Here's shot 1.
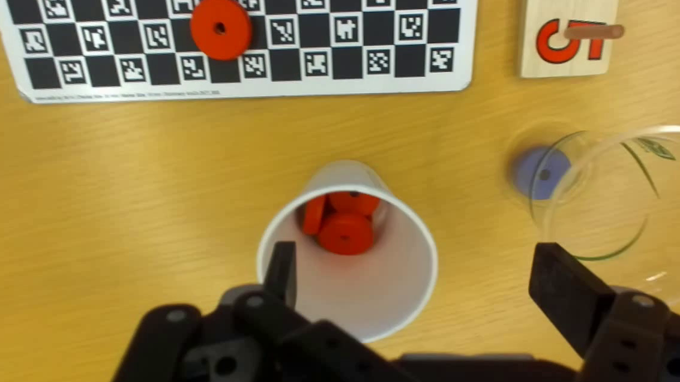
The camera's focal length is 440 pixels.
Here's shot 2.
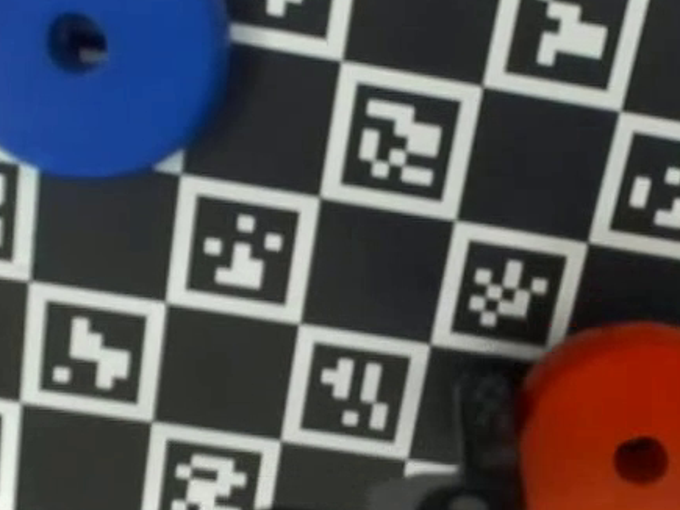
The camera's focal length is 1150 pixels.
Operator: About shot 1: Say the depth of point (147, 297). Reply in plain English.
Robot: Depth: 0.350 m.
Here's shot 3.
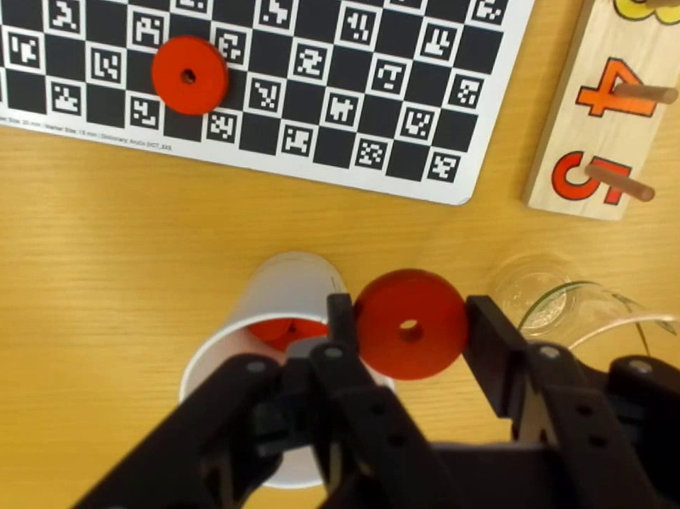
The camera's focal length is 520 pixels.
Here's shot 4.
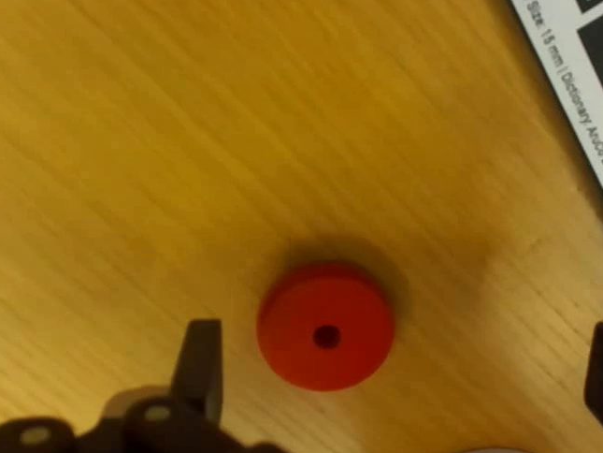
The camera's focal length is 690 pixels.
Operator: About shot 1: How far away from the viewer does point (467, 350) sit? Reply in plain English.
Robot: I'd say 0.363 m.
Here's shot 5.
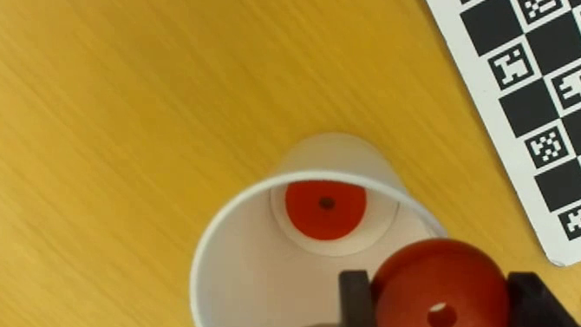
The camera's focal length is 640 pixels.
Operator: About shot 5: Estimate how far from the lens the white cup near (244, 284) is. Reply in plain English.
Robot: Somewhere near 0.237 m.
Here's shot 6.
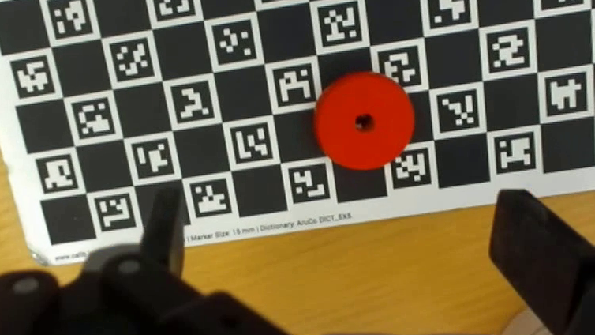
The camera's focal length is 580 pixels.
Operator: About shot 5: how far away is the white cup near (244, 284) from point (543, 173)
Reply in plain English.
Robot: Around 0.145 m.
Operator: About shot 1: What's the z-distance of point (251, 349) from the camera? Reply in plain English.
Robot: About 0.111 m.
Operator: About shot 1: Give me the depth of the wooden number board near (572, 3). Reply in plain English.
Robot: About 0.269 m.
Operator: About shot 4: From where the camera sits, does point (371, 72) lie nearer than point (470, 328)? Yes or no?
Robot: yes
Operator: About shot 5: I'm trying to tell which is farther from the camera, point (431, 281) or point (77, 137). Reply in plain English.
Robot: Point (77, 137) is deeper.
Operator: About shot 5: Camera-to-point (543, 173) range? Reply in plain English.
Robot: Roughly 0.282 m from the viewpoint.
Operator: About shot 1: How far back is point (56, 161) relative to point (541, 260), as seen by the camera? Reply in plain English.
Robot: About 0.161 m further away.
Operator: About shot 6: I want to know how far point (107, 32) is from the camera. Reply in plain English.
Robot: Somewhere near 0.211 m.
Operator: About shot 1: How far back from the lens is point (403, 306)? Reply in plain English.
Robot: That's 0.234 m.
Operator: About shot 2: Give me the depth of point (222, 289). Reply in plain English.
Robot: Maybe 0.172 m.
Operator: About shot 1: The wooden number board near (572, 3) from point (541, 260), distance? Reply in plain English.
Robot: Close to 0.192 m.
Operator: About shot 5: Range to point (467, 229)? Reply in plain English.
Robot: 0.300 m from the camera.
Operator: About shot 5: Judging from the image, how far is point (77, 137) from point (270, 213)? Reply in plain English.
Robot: I get 0.099 m.
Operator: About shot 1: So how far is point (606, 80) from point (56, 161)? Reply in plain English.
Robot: Approximately 0.383 m.
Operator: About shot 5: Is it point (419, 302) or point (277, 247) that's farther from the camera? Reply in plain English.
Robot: That would be point (277, 247).
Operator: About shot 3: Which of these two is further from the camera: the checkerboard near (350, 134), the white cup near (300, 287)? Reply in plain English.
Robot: I'd go with the checkerboard.
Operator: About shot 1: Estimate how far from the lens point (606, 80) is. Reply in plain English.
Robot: Point (606, 80) sits about 0.293 m away.
